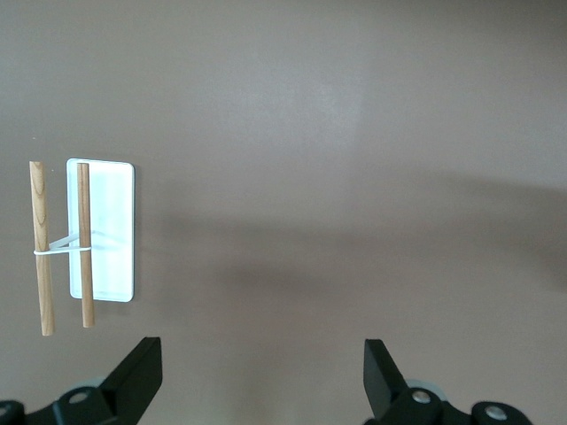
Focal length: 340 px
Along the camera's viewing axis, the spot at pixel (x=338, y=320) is 61 cm out.
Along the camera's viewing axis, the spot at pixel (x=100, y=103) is 54 cm out.
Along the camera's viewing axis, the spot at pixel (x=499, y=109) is 55 cm out.
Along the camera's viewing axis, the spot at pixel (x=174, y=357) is 62 cm out.
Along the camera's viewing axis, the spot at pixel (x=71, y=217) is 57 cm out.
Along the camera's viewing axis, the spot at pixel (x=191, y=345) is 61 cm out.
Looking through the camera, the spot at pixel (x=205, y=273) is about 59 cm away.
